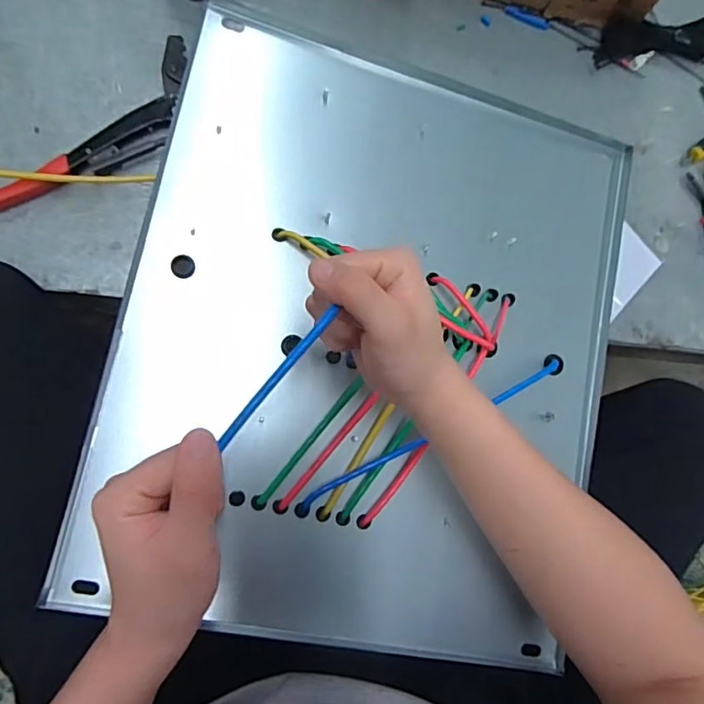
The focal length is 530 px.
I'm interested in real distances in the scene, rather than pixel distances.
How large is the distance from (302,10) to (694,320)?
1.885ft

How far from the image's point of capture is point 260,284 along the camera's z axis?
0.460 meters

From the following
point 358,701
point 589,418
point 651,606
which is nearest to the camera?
point 651,606

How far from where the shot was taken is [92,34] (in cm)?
54.3

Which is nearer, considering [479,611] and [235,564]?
[235,564]

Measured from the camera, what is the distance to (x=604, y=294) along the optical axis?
20.89 inches

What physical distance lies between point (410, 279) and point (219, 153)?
9.14 inches

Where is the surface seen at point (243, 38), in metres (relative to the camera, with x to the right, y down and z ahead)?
(-0.096, -0.274, 0.484)

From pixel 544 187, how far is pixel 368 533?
36.8cm

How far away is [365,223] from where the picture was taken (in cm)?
48.7

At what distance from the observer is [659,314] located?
2.106 feet

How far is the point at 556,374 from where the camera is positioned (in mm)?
504

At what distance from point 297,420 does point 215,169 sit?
8.78 inches

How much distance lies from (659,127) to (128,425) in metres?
0.717

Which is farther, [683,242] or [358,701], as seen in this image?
[683,242]

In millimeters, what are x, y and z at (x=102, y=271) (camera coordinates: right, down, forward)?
(-232, -73, 495)

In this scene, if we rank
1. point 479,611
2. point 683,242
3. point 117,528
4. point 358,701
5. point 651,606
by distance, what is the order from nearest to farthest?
point 117,528
point 651,606
point 358,701
point 479,611
point 683,242

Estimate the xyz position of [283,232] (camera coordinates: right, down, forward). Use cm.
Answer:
(-5.9, -10.1, 45.8)

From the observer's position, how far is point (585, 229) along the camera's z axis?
1.758 ft

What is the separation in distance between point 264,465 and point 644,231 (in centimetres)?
54.5

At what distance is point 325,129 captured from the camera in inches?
19.30

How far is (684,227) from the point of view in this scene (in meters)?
0.677
